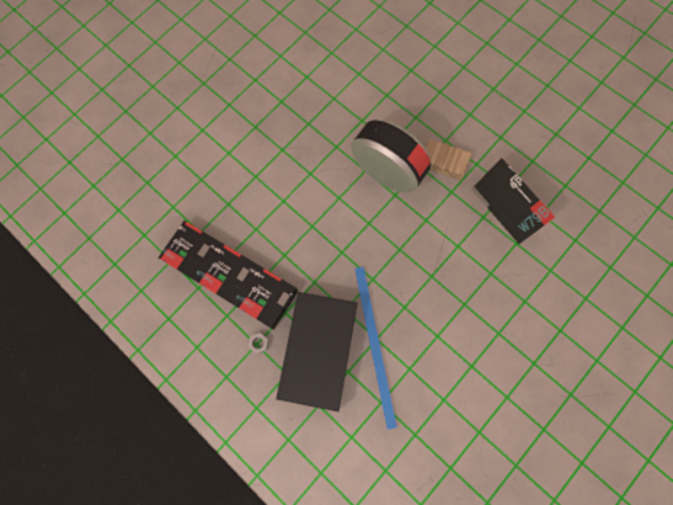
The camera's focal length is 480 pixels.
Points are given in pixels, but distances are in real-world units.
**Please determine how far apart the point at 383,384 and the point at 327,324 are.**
8.6 cm.

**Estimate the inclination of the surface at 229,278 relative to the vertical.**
90°.

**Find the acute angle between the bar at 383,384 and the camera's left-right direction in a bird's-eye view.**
79°.

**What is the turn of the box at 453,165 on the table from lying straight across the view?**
21°.

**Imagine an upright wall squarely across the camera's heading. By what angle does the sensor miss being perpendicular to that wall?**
14°.

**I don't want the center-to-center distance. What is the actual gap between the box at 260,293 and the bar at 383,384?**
6.5 cm.

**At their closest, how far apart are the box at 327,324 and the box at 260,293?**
0.5 cm.

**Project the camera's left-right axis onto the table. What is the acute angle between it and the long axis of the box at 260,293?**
31°.

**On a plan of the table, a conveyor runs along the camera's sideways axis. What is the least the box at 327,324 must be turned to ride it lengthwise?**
80°.

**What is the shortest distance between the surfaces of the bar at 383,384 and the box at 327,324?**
0.5 cm.

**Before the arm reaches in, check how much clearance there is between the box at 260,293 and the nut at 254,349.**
1.0 cm.

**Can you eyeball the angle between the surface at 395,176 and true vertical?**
0°.

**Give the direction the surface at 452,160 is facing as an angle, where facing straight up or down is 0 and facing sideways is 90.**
0°.

